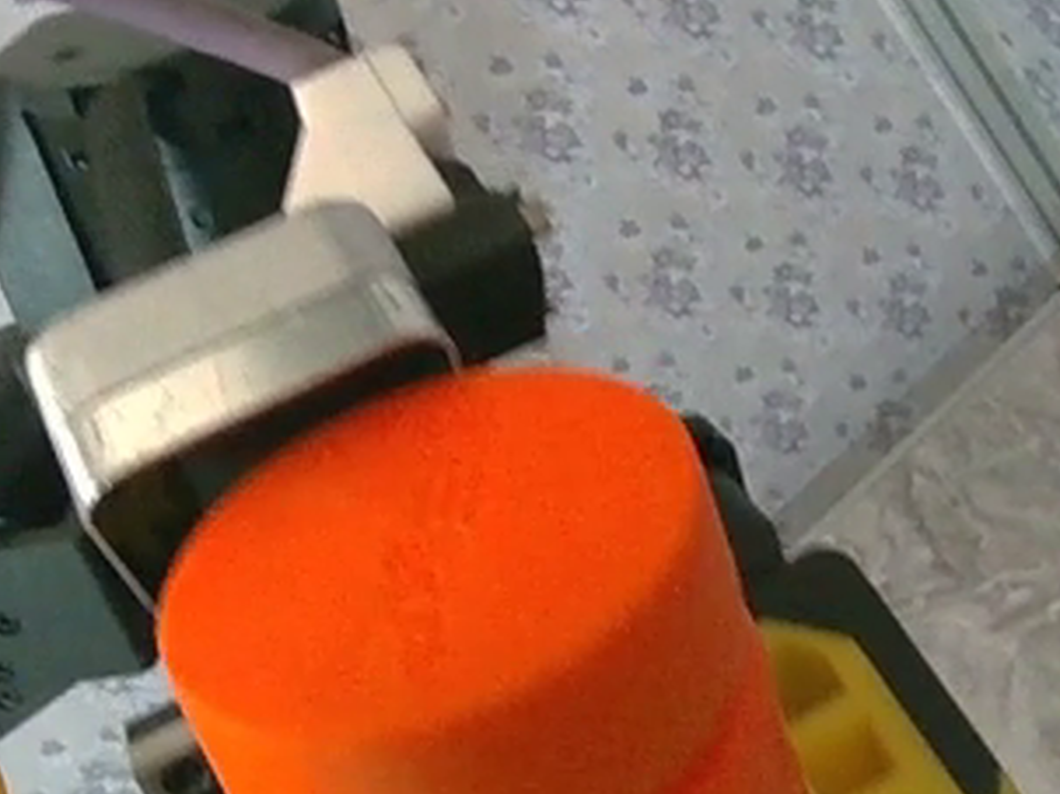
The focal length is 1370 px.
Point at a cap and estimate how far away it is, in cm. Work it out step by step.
Location: (439, 561)
Edge pixels: (212, 764), (712, 514)
Size in the image = sqrt((712 - 212)^2 + (764 - 514)^2) = 559 px
Physical size ≈ 4.5 cm
Distance = focal length * physical size / size in the image = 1370 * 4.5 / 559 = 11.0 cm
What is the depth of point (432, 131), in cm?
17.3
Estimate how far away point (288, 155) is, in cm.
23.0
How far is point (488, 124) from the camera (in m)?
0.808
